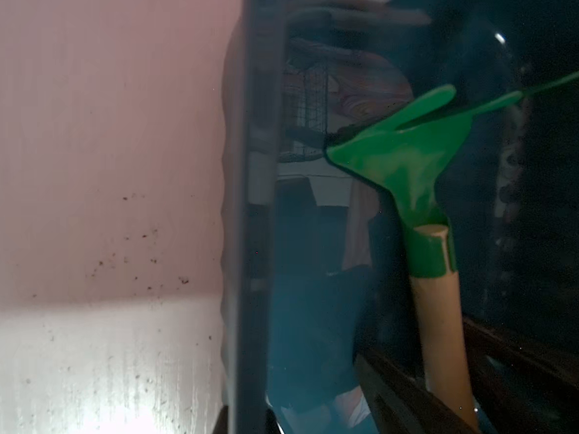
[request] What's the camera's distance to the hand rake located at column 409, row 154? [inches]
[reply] 5.9 inches.
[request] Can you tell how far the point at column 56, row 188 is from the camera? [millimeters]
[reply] 90 millimeters.
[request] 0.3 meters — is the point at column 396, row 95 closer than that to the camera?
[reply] Yes.
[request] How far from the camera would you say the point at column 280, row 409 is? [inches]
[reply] 5.7 inches.
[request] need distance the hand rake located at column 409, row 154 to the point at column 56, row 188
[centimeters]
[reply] 13.3 centimeters.
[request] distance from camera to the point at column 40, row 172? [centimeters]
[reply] 8.7 centimeters.
